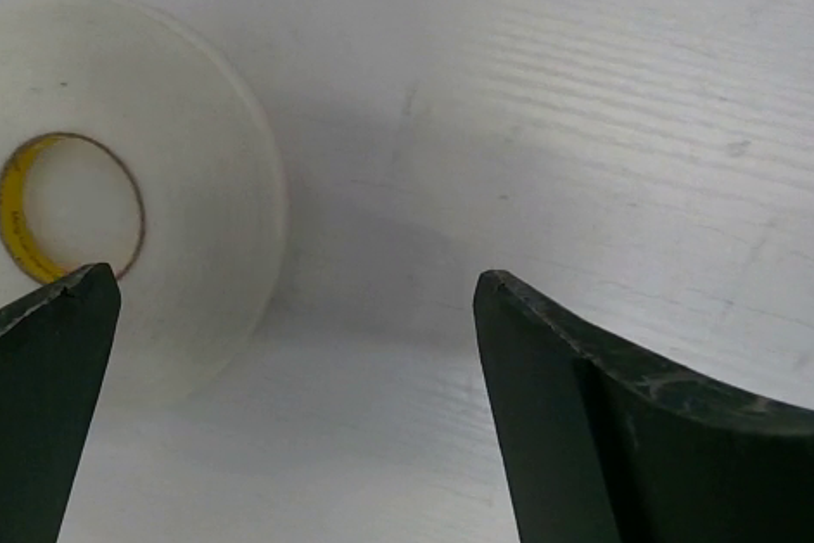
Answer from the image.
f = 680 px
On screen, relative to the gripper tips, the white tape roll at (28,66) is higher.
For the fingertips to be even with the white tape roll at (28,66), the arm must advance 59 mm.
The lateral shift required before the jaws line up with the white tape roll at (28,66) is 71 mm to the left.
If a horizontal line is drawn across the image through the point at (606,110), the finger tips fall below it.
